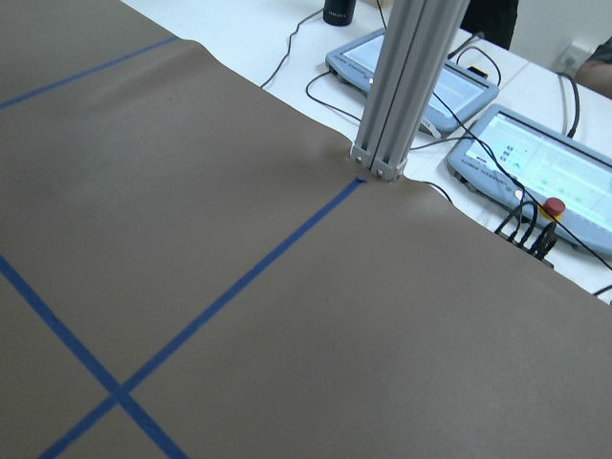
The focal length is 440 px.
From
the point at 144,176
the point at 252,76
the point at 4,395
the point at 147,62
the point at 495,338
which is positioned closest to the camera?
the point at 4,395

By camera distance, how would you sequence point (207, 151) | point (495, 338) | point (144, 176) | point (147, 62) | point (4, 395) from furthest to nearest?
point (147, 62)
point (207, 151)
point (144, 176)
point (495, 338)
point (4, 395)

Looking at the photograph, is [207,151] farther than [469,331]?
Yes

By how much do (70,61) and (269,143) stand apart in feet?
1.009

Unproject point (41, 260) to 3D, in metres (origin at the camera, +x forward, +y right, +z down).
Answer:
(0.416, -0.250, 0.031)

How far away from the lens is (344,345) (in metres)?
0.399

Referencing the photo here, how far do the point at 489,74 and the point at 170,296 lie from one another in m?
0.767

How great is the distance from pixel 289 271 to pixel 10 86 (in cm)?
43.8

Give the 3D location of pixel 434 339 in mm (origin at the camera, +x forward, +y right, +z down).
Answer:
(412, 120, 105)

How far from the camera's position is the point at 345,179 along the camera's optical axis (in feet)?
1.721

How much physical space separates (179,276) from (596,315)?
1.376 feet

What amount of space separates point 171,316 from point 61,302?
98 millimetres

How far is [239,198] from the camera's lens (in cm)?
48.8

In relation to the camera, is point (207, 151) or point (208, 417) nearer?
point (208, 417)

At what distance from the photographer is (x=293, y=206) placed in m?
0.490

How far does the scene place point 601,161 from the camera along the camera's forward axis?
72.4 cm

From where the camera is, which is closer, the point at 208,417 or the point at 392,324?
the point at 208,417

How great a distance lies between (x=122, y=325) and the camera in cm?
38.7

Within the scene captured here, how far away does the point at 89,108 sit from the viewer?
54.9 centimetres

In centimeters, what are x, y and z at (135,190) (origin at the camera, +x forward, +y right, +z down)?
(47.8, -18.5, -4.0)

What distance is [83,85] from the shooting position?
0.574 m

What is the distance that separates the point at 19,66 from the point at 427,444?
658mm

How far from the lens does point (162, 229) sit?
45.2 centimetres
